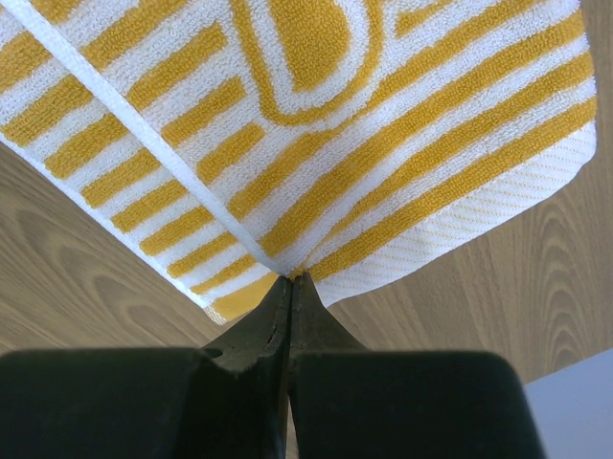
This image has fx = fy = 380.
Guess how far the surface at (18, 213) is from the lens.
152mm
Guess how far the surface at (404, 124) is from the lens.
140mm
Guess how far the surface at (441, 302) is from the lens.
230mm
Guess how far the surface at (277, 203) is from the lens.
142mm
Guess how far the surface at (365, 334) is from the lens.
235mm
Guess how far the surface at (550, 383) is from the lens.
316mm
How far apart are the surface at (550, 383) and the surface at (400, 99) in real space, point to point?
305mm
